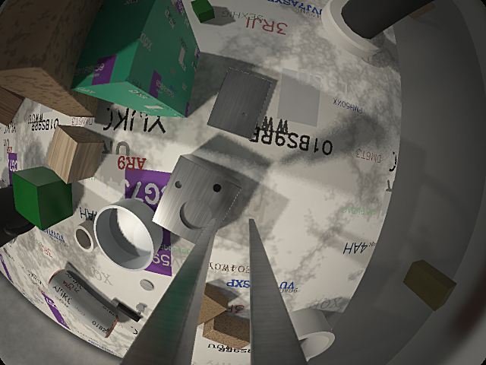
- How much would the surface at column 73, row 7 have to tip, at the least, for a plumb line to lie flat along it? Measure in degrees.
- 35 deg
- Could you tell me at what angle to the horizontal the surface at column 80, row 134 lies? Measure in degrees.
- 90 deg
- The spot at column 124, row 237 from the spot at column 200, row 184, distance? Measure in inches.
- 5.0 inches
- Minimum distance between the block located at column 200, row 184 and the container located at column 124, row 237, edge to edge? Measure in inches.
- 0.5 inches
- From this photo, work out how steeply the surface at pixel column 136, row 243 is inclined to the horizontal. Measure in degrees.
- 0 deg
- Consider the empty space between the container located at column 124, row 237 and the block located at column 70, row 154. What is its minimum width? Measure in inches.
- 1.8 inches
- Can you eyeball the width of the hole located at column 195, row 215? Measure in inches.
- 1.1 inches
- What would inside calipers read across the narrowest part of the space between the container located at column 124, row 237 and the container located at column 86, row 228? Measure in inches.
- 0.8 inches
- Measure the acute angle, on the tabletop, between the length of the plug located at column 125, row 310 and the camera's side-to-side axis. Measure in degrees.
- 41 deg
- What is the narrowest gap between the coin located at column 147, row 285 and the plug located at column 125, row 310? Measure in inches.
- 2.8 inches
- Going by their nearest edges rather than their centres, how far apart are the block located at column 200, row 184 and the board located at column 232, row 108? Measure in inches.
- 1.3 inches
